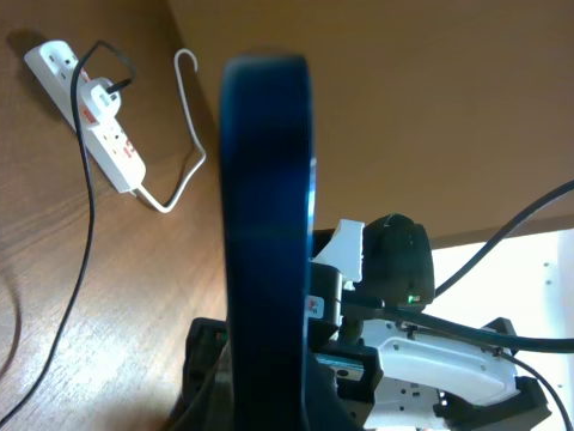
* **real distance point 92,272 to point 551,302:** 3019 millimetres
* **real distance point 451,110 to point 40,232:** 768 millimetres
* **farther of point 493,303 and point 423,231:** point 493,303
* **point 40,232 depth value:** 408 millimetres
